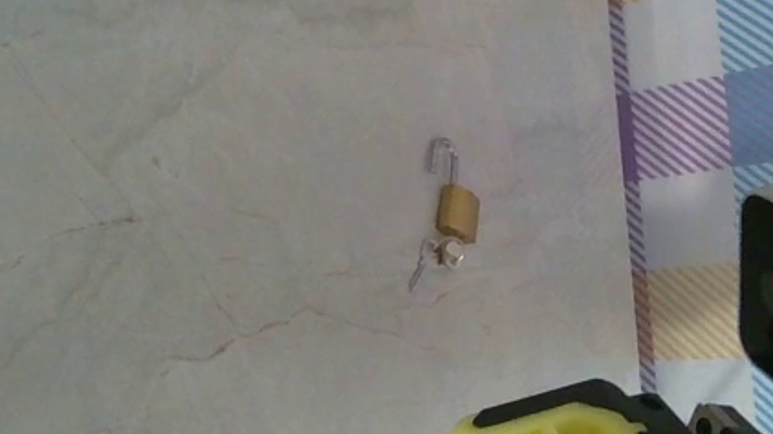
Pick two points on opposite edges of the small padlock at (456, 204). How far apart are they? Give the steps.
True span ≈ 5.4 cm
Endpoints: (449, 142), (461, 240)
Apparent span = √((461 - 449)² + (240 - 142)²) = 99 px
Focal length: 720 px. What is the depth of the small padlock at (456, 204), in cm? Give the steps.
Distance from the camera = focal length × true span / apparent span = 720 × 5.4 / 99 = 39.3 cm
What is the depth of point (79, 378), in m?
0.202
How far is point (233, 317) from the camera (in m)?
0.250
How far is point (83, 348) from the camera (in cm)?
20.4
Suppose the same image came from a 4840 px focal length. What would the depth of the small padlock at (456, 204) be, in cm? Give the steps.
Distance from the camera = focal length × true span / apparent span = 4840 × 5.4 / 99 = 264.0 cm
